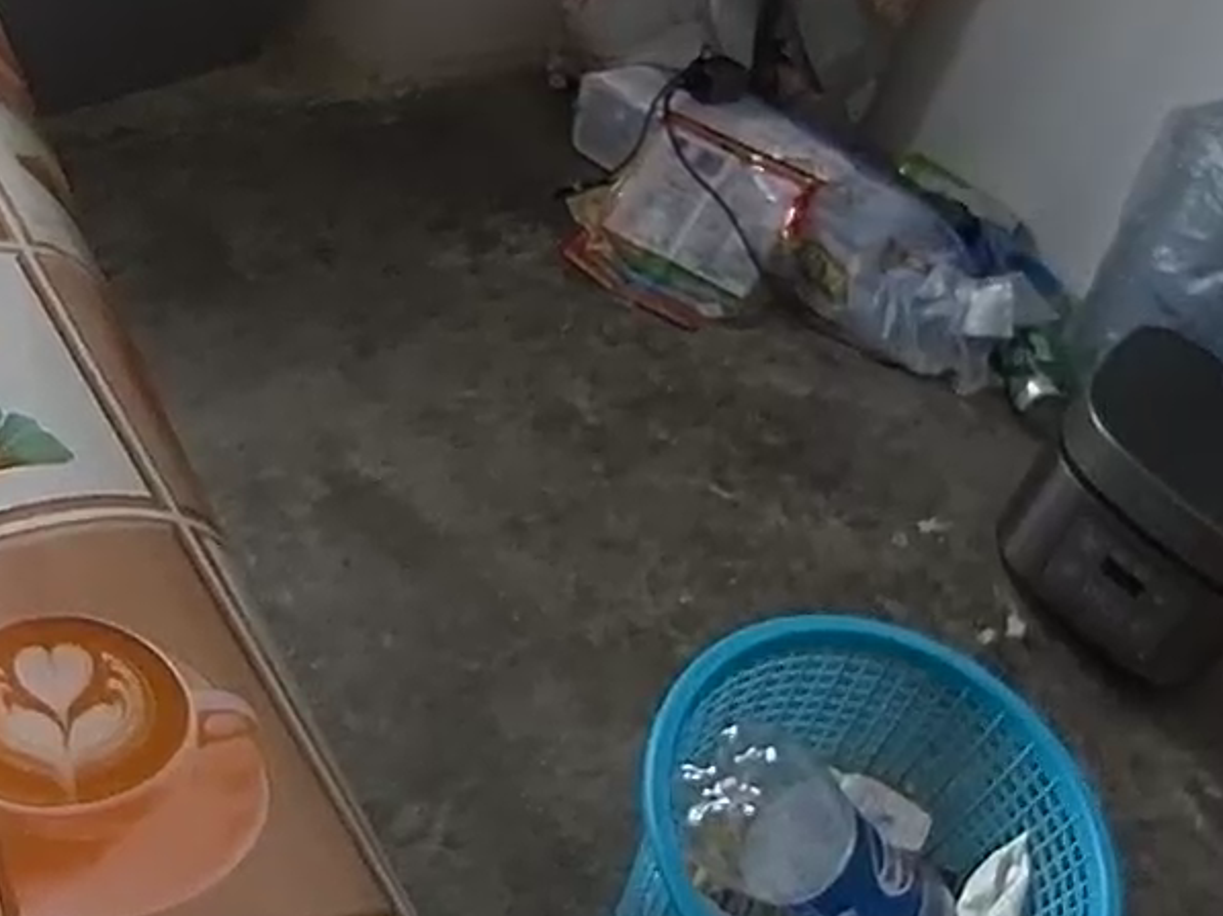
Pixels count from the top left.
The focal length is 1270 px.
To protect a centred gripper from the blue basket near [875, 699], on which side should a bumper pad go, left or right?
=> right
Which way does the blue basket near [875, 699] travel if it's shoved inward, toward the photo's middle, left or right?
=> left
